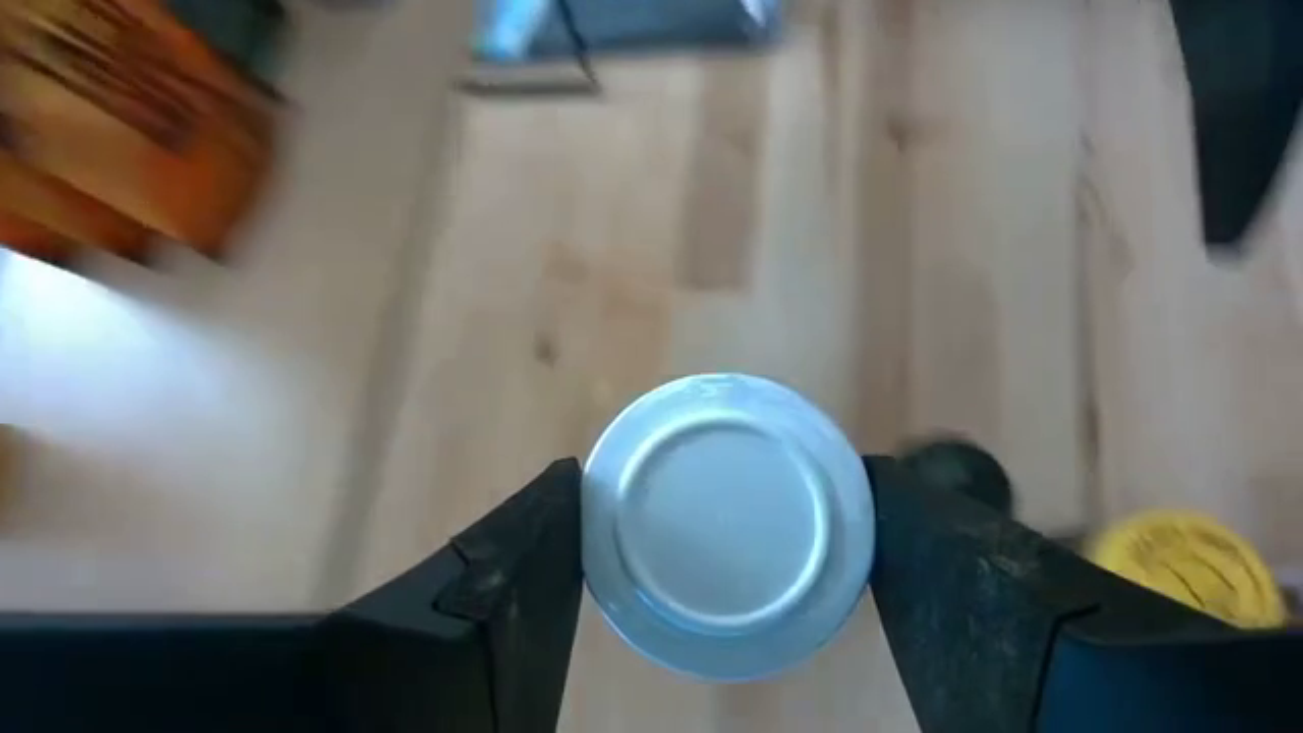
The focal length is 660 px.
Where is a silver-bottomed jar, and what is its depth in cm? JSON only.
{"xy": [727, 522], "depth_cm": 9.7}
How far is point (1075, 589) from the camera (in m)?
0.062
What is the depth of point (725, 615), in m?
0.095
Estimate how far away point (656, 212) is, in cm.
39.5
